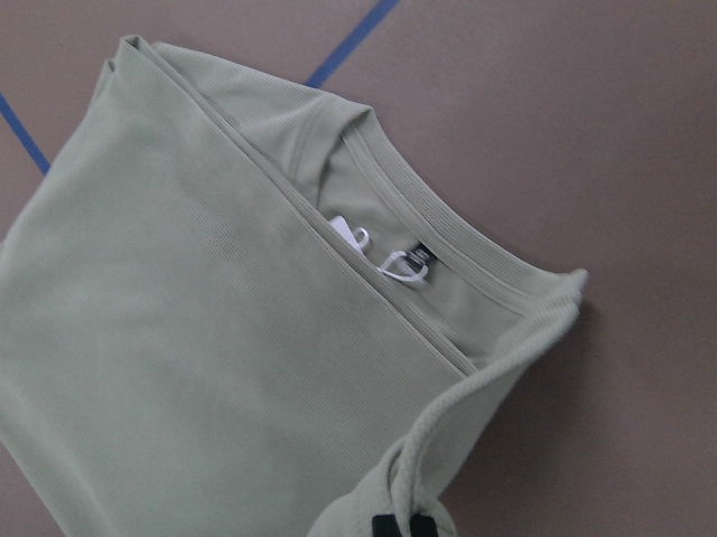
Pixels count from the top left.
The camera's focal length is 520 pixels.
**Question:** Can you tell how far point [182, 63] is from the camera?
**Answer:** 36 cm

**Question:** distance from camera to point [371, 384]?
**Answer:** 31 cm

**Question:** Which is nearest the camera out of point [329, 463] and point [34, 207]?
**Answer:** Point [329, 463]

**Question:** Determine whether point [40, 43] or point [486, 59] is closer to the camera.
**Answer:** Point [486, 59]

